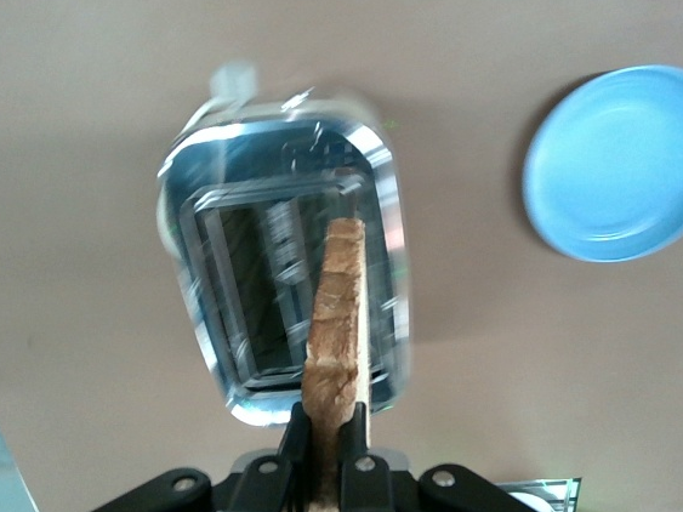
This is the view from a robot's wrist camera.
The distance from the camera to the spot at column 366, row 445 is 13.5 centimetres.
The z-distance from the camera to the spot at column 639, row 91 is 43.3 centimetres.
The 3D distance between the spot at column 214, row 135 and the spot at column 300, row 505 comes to 22.5 centimetres.
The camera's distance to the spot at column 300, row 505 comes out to 13.0 centimetres.
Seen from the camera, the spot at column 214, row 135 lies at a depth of 29.0 centimetres.
